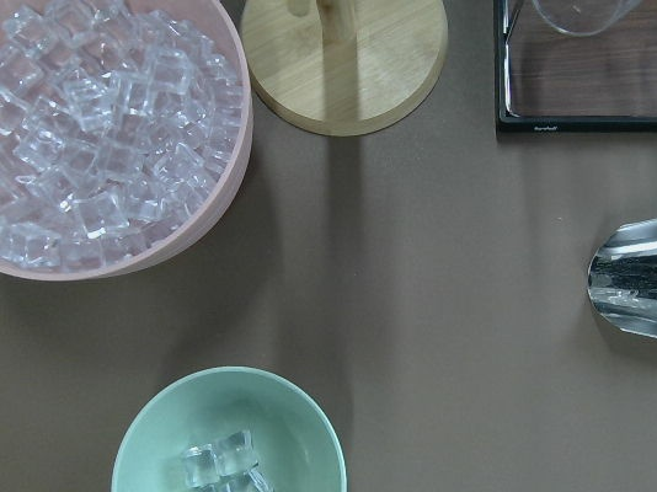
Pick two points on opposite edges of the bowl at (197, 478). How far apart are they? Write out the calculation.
Real size ≈ 13.7 cm
Opposite edges: (112, 478), (346, 478)
Size in the image = 346 − 112 = 234 px
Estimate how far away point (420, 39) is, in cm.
40.8
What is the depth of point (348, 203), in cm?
40.4
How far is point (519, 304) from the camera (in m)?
0.394
